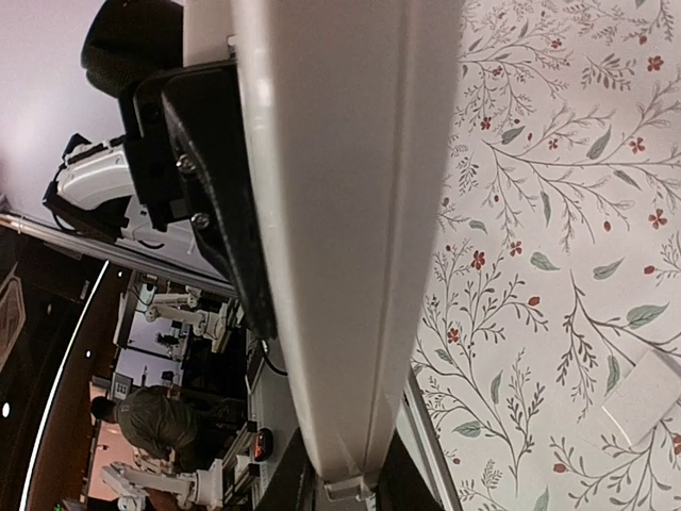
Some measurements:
Operator: Let me know the depth of the spot at pixel (85,325).
Robot: 11.5 ft
Operator: How far does the spot at pixel (86,293) lie from the point of view of this shot?
Robot: 2.5 ft
Operator: In this picture, how far from the camera is the spot at pixel (173,332)?
Robot: 11.8 ft
Operator: From where this photo was taken, how far away is the spot at pixel (87,426)?
Robot: 9.6 ft
Operator: Is the separation between the spot at pixel (50,382) and the camera under 7.6 ft? Reply YES or NO.
Robot: NO
Operator: What is the range offset of the spot at pixel (198,355) behind the spot at pixel (187,422)?
Robot: 3.6 ft
Operator: What is the true 3D distance from the spot at pixel (86,293) to the spot at pixel (173,332)?
Robot: 10.4 ft
